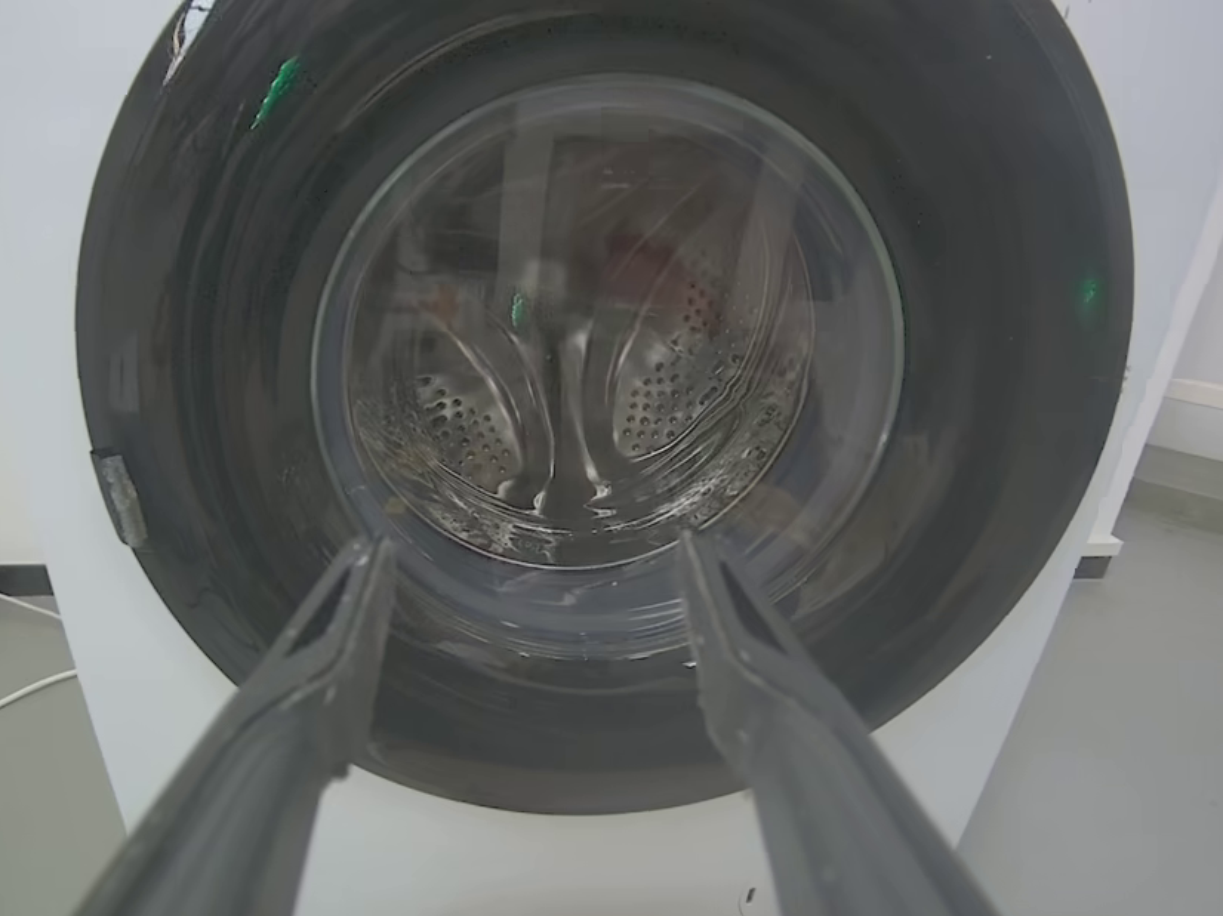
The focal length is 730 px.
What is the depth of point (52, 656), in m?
0.94
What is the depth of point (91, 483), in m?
0.37
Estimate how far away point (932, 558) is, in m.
0.40
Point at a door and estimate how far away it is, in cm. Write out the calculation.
Pixel: (200, 369)
Endpoints: (85, 407), (1112, 407)
Size in the image = 1112 - 85 = 1027 px
Physical size ~ 48.7 cm
Distance from the camera = focal length * physical size / size in the image = 730 * 48.7 / 1027 = 34.6 cm
